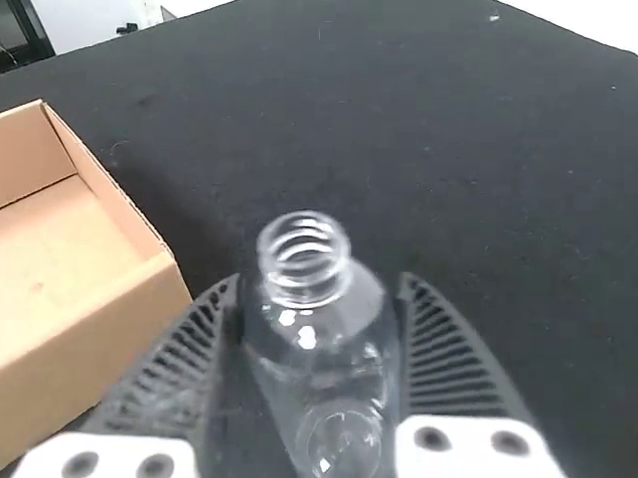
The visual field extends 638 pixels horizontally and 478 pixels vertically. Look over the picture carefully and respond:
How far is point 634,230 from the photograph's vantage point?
0.232m

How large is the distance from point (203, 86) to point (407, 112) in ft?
0.470

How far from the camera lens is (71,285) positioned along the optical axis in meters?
0.222

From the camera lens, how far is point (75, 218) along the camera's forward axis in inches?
9.70

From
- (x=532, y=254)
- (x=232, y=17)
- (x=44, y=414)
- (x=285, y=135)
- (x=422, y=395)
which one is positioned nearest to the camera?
(x=422, y=395)

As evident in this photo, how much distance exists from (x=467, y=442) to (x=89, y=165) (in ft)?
0.684

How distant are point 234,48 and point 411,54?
0.439ft

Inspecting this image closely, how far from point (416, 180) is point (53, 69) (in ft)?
0.932

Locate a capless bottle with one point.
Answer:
[310, 311]

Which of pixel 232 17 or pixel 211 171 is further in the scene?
pixel 232 17

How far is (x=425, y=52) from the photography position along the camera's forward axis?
1.110 feet

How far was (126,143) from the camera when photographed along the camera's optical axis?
287 millimetres

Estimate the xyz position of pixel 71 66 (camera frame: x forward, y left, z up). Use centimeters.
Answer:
(34.2, 18.6, 13.0)

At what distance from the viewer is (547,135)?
10.97 inches

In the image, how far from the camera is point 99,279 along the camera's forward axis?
22.3cm

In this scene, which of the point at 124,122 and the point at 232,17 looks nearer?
the point at 124,122

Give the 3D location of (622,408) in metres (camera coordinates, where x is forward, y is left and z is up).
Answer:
(0.180, -0.118, -0.066)

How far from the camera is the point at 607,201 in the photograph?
24.4 centimetres
